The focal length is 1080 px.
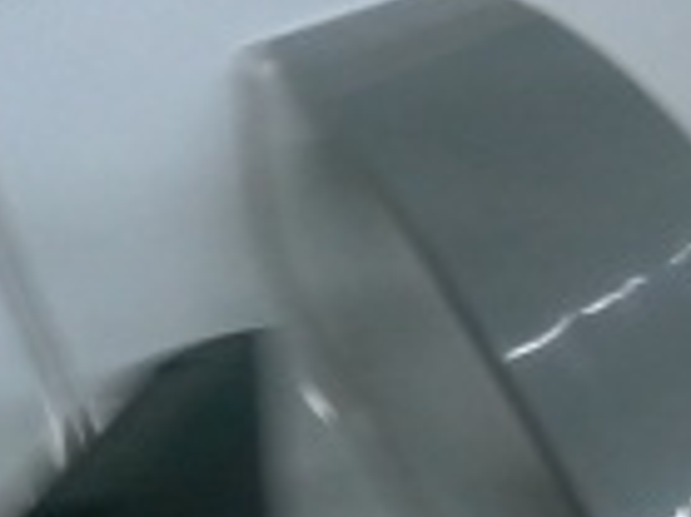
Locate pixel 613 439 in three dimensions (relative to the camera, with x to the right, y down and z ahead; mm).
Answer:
(20, 14, 79)

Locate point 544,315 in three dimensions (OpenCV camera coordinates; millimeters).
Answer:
(16, 4, 83)

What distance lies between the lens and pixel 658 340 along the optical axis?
0.082 meters

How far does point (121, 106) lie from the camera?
15.0 cm

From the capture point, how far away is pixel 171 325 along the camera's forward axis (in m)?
0.135

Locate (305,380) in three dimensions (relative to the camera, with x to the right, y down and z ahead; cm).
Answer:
(-0.4, 1.5, 13.2)

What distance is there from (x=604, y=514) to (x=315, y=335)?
0.063m

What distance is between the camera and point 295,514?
12.4 cm

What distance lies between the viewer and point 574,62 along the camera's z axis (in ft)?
0.321

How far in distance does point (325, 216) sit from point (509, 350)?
0.061m

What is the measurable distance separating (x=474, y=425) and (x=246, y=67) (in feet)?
0.197

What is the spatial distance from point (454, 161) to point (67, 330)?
63mm

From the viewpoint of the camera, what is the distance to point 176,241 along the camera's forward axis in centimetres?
14.1

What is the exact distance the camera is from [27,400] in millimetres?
131

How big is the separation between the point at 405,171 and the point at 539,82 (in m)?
0.016

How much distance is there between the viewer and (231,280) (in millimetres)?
138

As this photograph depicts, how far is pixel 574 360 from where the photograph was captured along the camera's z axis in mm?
81
